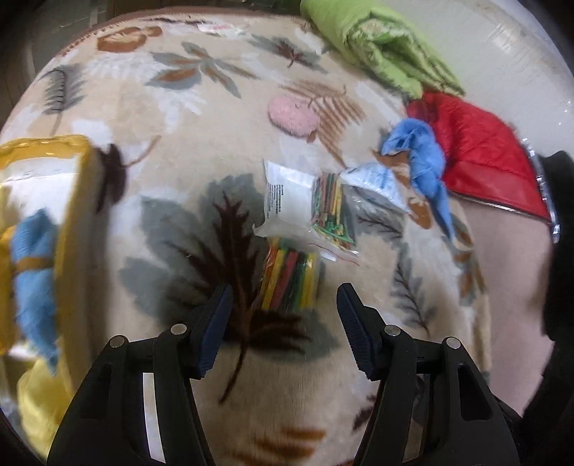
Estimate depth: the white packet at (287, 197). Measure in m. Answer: 0.173 m
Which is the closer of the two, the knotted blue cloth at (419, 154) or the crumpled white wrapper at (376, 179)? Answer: the crumpled white wrapper
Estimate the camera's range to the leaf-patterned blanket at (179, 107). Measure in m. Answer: 0.167 m
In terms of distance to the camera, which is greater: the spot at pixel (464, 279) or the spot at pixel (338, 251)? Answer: the spot at pixel (464, 279)
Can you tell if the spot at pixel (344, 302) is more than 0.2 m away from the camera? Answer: nope
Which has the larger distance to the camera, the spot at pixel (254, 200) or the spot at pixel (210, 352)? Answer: the spot at pixel (254, 200)
